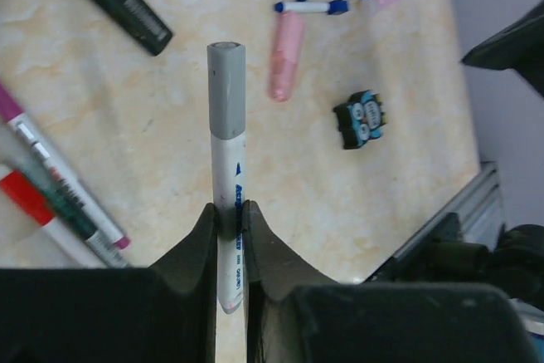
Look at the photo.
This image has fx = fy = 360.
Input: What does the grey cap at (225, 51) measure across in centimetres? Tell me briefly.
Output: 1.2 centimeters wide.
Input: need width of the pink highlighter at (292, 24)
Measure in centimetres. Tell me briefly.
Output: I'd say 2.5 centimeters.
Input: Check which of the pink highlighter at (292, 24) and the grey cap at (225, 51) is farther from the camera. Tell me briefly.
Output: That would be the pink highlighter.
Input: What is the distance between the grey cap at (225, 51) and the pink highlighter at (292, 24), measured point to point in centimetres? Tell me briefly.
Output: Just about 24.3 centimeters.
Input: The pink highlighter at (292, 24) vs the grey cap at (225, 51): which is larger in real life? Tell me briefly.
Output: In real life, the pink highlighter.
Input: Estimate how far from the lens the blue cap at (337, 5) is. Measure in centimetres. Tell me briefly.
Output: The camera is 37.2 centimeters from the blue cap at (337, 5).
